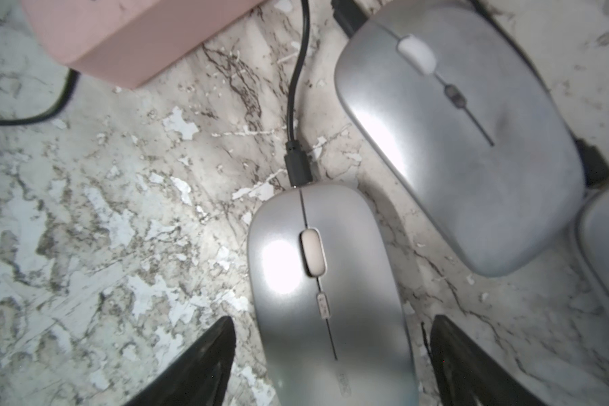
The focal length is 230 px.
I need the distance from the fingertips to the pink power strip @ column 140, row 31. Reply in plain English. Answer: The pink power strip @ column 140, row 31 is located 0.128 m from the end effector's fingertips.
